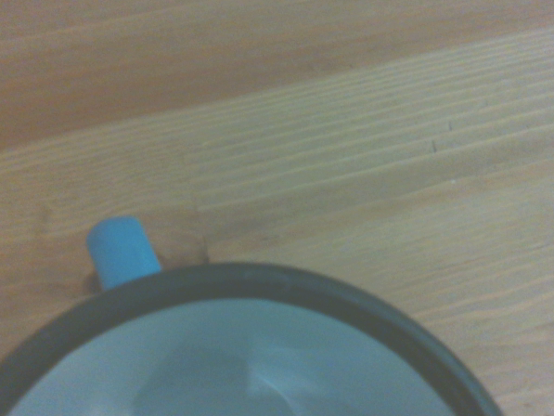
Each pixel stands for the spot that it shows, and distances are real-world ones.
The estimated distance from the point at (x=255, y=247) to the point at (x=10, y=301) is 7.5 cm.
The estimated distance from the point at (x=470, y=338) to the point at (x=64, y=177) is 13.9 cm.
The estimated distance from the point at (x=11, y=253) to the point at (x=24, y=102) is 5.5 cm.
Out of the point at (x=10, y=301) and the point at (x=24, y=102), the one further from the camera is the point at (x=24, y=102).
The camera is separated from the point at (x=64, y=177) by 18.7 cm.
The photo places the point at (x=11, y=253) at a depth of 17.6 cm.
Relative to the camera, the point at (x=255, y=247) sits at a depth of 18.0 cm.
